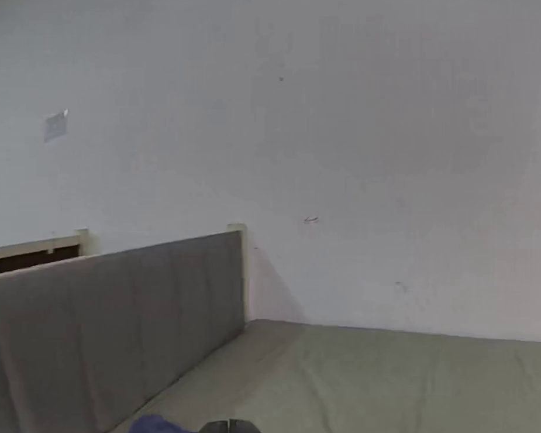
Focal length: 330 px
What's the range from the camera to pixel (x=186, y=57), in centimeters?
Pixel (x=186, y=57) sits about 133.5 cm away.

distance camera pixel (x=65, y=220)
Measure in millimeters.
It's 1573 mm away.

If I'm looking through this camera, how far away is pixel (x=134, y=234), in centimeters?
The depth is 143.6 cm.

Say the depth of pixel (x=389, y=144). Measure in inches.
It's 44.0 in away.

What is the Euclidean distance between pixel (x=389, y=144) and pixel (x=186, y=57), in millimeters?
Approximately 896 mm.

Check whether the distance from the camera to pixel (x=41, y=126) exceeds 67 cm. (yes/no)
Yes.

